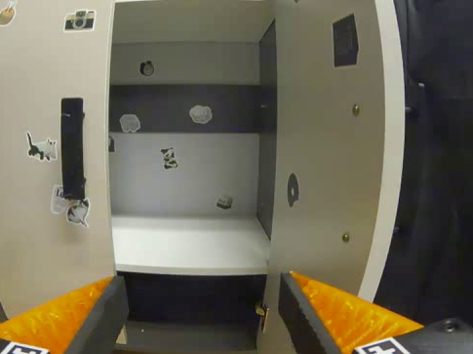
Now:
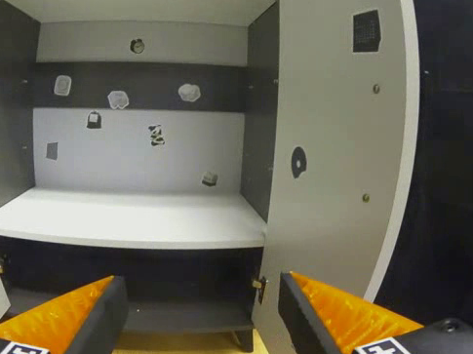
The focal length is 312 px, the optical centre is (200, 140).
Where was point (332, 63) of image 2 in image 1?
[318, 77]
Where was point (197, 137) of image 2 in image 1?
[211, 160]
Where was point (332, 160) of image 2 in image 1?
[322, 185]
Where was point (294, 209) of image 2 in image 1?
[290, 237]
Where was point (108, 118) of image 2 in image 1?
[121, 142]
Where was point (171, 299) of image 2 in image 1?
[179, 322]
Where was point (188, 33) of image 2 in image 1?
[198, 53]
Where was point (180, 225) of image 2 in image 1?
[191, 250]
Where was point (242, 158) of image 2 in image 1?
[257, 180]
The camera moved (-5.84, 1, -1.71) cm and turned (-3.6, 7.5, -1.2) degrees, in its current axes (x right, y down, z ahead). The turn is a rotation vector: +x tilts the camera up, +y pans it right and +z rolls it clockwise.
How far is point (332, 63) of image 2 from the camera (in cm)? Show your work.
In image 1: (318, 77)
Lens distortion: too large to triangulate
Depth by eye ≈ 28.1 cm
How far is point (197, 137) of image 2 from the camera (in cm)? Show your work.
In image 1: (211, 160)
Lens distortion: small
With the camera's turn undone = (211, 160) rotated by (3.6, -7.5, 1.2) degrees = (170, 140)
Shift in x = 170 - 197 = -27 px
Pixels from centre = 170 - 200 = -30 px
Depth = (focal length · move right - pixels from centre · move ahead) / shift = (312 · (-5.84) - (-30) · (-1.71)) / (-27) = (-1822.08 - 51.3) / (-27) = -1873.38 / (-27) = 69.4 cm
